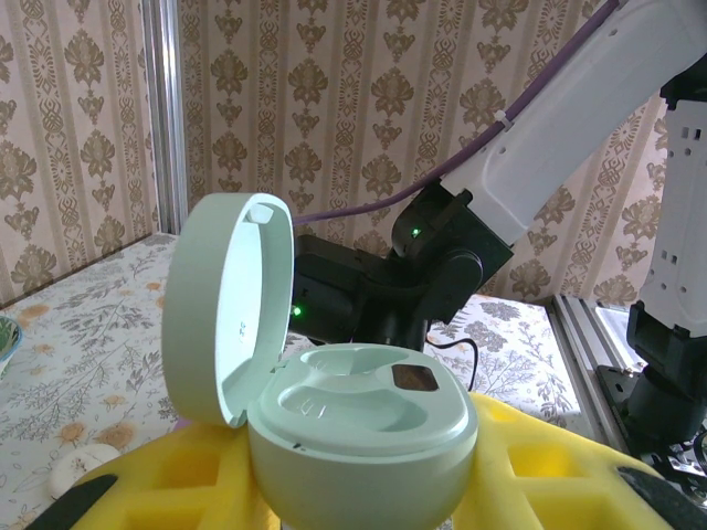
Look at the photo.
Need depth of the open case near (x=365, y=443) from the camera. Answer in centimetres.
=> 6.6
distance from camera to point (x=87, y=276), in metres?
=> 0.632
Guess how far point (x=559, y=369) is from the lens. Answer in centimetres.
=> 54.6
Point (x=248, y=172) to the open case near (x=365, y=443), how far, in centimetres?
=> 77.7
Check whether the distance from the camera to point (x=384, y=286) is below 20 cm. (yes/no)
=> no
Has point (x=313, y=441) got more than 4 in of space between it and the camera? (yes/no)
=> no
